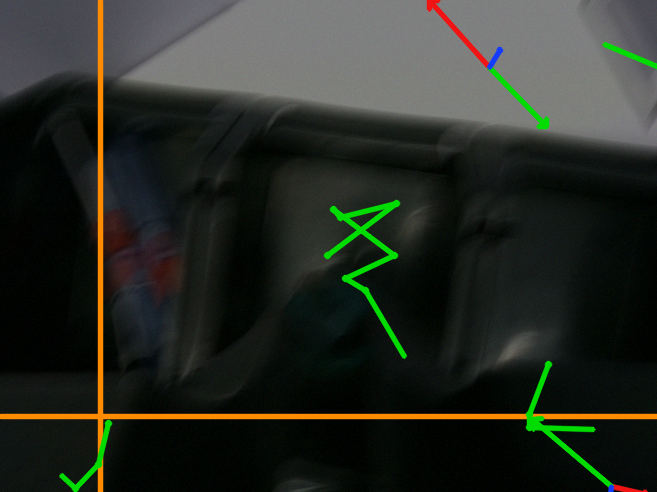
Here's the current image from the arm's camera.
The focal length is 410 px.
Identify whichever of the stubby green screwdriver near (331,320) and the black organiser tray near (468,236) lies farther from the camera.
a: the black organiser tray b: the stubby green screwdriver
a
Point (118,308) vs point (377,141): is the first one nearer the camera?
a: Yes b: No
b
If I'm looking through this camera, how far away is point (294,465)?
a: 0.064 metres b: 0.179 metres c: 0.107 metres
b
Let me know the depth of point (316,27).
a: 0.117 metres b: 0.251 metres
b
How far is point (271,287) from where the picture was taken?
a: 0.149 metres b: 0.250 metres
b
